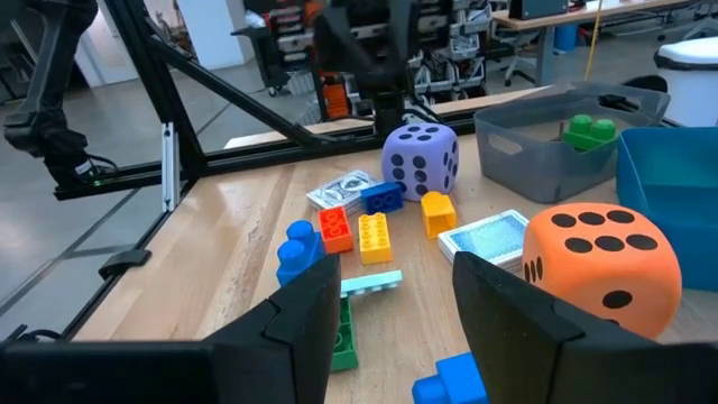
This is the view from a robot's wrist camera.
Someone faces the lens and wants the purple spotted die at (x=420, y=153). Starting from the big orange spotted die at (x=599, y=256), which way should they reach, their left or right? right
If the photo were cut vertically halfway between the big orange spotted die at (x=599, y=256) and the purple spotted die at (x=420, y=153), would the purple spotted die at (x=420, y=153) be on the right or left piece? left
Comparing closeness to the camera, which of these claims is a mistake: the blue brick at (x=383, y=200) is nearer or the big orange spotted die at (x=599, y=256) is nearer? the blue brick is nearer
